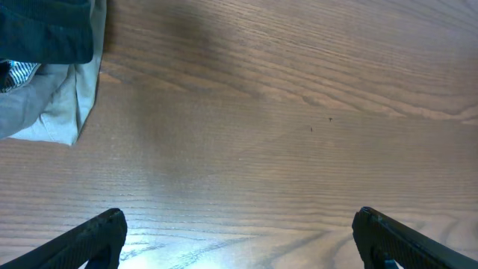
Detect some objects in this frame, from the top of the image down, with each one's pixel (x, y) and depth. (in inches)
dark green cloth: [41, 31]; 7.2 in
striped cloth: [19, 74]; 7.2 in
light gray cloth: [66, 93]; 9.4 in

